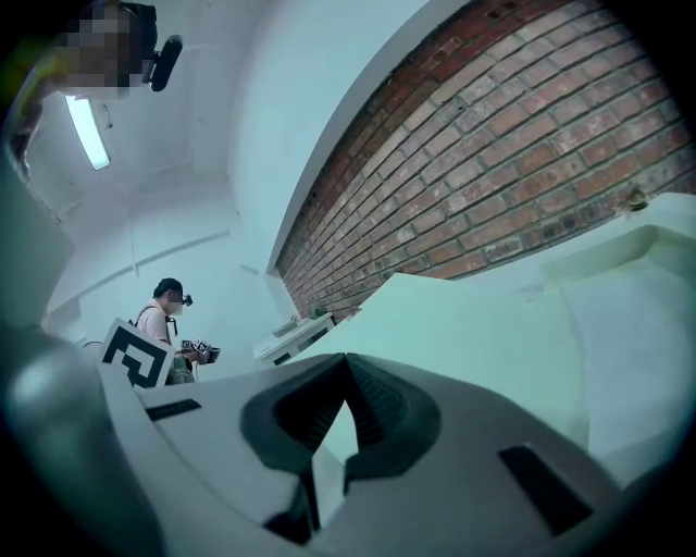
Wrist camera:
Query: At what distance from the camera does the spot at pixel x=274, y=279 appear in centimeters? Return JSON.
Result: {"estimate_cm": 186.7}
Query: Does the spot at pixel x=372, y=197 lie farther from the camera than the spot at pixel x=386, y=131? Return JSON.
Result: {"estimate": true}
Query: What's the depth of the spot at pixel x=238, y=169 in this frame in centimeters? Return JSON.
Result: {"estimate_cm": 139.1}
